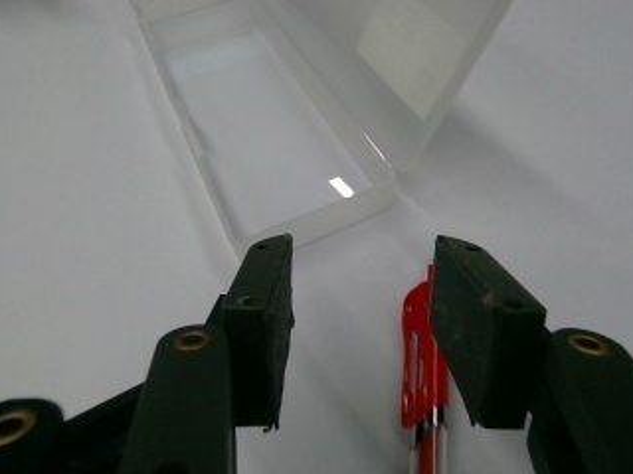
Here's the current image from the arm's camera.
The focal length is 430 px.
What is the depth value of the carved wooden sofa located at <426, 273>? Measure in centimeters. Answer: I don't see the carved wooden sofa anywhere in the frame.
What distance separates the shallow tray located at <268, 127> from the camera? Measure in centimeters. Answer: 22.1 cm
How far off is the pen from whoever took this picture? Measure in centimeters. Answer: 14.4 cm
